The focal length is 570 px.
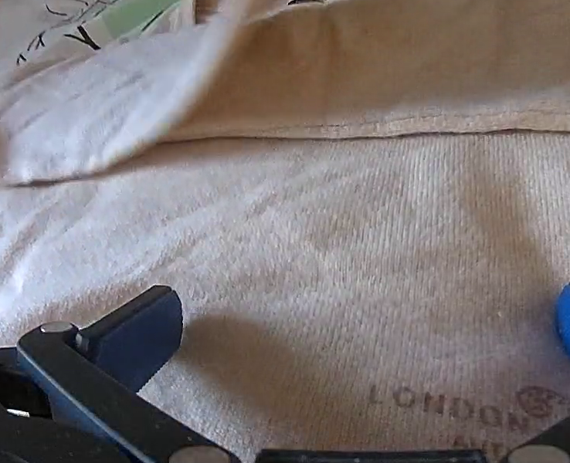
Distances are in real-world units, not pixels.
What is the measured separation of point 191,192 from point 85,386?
0.120 metres

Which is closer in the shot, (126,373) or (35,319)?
(126,373)

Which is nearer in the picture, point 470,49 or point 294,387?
point 294,387

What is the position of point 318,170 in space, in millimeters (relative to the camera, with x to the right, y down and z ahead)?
(10, -19, 180)

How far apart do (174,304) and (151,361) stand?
0.059 feet

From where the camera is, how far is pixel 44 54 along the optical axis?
0.381 m

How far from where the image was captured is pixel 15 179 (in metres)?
0.245

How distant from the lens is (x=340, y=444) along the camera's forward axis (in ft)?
0.357

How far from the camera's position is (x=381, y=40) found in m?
0.212

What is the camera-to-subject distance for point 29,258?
192mm

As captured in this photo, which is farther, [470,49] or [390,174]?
[470,49]

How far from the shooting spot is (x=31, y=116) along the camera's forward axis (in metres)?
0.277

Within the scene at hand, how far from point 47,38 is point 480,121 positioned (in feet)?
1.328

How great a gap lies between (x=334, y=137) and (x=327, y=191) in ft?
0.093

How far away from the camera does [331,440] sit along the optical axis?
110 millimetres

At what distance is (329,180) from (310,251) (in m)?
0.030

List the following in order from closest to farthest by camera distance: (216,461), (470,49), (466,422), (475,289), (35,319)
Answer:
(216,461) < (466,422) < (475,289) < (35,319) < (470,49)

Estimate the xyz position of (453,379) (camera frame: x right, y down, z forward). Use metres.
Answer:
(0.033, 0.031, 0.112)

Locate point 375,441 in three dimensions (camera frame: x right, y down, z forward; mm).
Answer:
(16, 41, 107)

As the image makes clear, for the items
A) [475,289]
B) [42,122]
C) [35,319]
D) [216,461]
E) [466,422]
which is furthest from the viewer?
[42,122]

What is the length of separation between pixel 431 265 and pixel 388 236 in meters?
0.017

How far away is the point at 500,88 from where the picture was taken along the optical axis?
17.8 centimetres

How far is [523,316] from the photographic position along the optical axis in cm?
11.8
